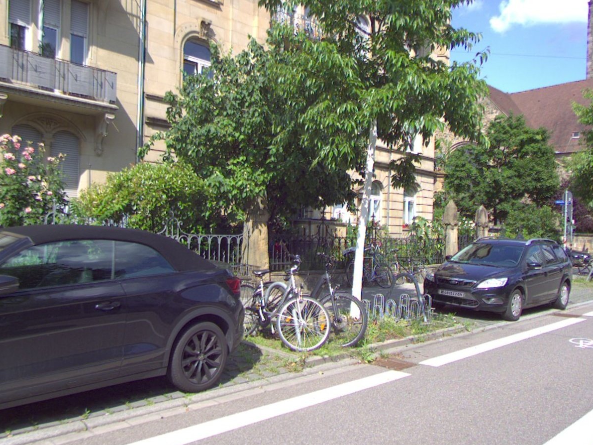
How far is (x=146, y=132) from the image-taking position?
15289 millimetres

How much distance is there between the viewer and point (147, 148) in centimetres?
1256

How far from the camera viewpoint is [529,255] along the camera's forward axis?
1042cm

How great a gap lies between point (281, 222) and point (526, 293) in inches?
351

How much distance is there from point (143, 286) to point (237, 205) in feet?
23.3

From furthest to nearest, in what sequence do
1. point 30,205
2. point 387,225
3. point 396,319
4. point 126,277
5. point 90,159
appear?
point 387,225
point 90,159
point 30,205
point 396,319
point 126,277

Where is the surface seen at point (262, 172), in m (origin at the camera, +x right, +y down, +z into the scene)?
(-0.75, -1.05, 10.81)

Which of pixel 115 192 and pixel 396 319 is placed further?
pixel 115 192

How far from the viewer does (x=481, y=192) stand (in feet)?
160

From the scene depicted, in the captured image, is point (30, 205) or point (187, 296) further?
point (30, 205)

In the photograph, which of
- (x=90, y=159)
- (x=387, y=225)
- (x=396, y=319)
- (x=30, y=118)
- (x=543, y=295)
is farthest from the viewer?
(x=387, y=225)

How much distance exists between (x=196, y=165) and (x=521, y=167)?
3660 centimetres

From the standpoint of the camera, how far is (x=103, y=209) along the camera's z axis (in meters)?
9.29

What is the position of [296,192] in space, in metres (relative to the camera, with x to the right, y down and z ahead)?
(-0.02, -0.67, 11.69)

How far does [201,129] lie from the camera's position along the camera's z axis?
10232mm

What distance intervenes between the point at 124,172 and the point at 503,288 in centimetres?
764

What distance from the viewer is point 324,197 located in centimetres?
1224

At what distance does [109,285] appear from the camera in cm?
397

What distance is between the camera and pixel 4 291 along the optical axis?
10.8ft

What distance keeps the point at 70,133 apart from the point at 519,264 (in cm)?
1200

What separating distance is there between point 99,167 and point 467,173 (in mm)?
36037

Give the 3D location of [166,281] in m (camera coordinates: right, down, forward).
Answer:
(-1.17, 0.51, 4.31)

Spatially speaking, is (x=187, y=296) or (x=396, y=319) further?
(x=396, y=319)
